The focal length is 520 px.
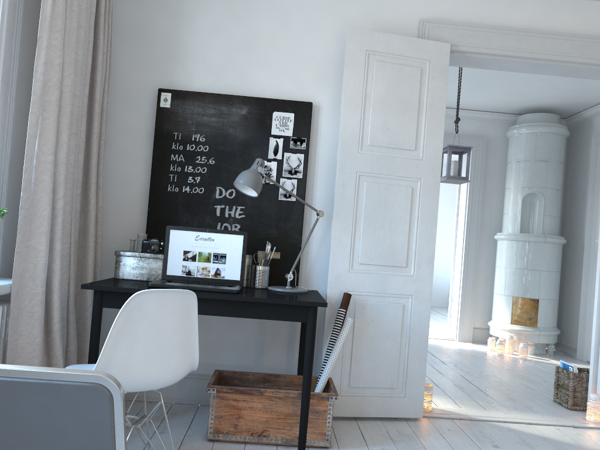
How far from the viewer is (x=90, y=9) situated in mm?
2828

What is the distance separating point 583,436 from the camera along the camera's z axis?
3164mm

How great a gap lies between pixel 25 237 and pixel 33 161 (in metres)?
0.34

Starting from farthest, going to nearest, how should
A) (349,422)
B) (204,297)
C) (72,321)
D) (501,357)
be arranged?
(501,357) → (349,422) → (72,321) → (204,297)

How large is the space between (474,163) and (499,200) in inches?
22.1

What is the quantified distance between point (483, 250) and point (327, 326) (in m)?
3.93

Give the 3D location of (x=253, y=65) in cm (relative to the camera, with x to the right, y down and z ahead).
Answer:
(-29, -106, 326)

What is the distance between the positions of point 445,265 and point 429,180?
755cm

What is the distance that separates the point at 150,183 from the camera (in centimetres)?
316

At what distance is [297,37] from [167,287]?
1.79 meters

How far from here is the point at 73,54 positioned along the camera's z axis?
2.53 meters

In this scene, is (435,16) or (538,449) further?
(435,16)

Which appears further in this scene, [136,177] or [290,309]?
[136,177]

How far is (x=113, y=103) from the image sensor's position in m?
3.22

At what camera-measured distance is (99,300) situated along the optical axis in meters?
2.47

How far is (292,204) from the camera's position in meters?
3.20

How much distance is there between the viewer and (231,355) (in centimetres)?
322

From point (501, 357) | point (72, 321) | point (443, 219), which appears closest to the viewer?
point (72, 321)

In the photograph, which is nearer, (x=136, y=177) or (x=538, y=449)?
(x=538, y=449)

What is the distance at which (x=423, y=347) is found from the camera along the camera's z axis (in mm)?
3196

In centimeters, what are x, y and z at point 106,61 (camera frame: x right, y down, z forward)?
(-114, -102, 307)

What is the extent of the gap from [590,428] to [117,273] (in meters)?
3.08

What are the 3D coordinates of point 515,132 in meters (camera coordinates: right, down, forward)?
(2.50, -1.19, 6.02)
